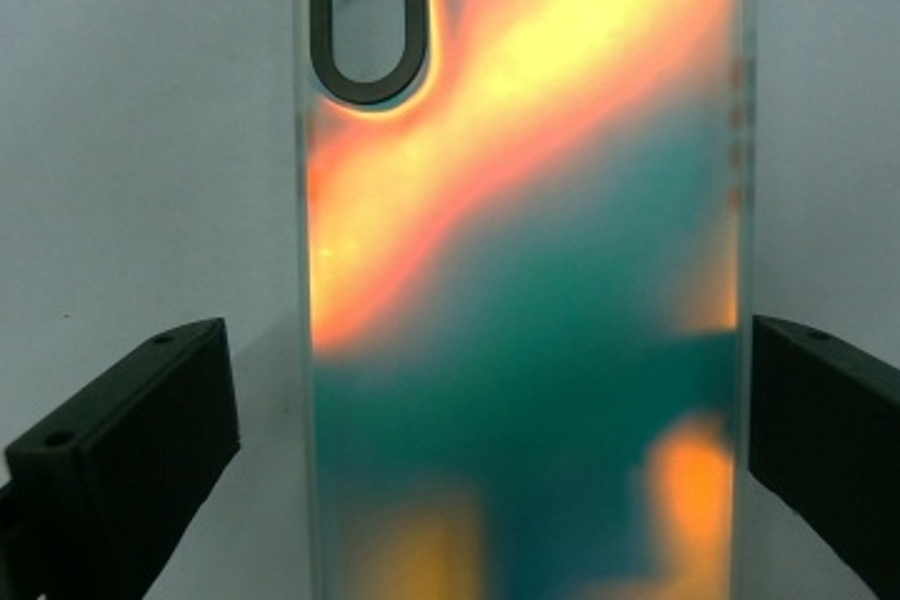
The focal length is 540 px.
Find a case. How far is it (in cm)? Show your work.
Location: (521, 313)
Edge pixels: (308, 299), (743, 299)
Apparent span = 743 - 308 = 435 px
Physical span: about 8.0 cm
Depth = focal length * physical span / apparent span = 540 * 8.0 / 435 = 9.9 cm
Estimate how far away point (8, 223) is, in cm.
11.3
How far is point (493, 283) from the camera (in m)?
0.10
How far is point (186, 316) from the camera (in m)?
0.11
